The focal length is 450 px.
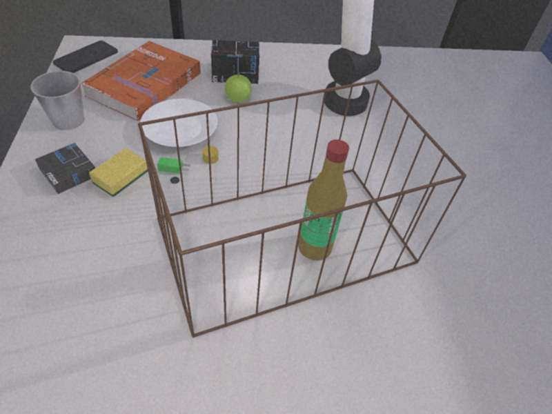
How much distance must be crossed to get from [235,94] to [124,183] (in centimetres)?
33.0

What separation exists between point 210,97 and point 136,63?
0.193 meters

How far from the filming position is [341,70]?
3.153ft

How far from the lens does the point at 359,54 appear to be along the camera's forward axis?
3.075 ft

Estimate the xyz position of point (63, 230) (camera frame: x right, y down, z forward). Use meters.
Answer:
(-0.364, 0.040, 0.767)

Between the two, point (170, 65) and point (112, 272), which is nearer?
point (112, 272)

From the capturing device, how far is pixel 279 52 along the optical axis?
3.908 feet

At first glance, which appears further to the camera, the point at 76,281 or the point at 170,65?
the point at 170,65

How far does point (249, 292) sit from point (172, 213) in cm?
20.8

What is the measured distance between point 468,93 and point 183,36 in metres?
1.984

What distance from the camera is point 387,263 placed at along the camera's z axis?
0.768m

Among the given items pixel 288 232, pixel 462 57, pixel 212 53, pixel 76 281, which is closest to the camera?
pixel 76 281

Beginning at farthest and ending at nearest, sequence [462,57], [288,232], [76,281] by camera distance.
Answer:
[462,57]
[288,232]
[76,281]

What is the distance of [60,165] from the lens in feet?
2.719

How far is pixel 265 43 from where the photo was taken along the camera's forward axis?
3.998ft

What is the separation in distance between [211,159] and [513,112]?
744 mm

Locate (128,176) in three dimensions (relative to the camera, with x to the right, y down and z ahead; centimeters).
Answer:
(-27.3, -5.7, 82.8)

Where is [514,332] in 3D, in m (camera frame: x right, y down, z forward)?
(0.373, 0.196, 0.700)

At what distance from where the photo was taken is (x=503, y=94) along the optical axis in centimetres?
113.7

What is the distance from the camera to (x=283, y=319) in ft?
2.251

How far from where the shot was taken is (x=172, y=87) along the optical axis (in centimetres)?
102.4

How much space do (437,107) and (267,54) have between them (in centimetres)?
45.5
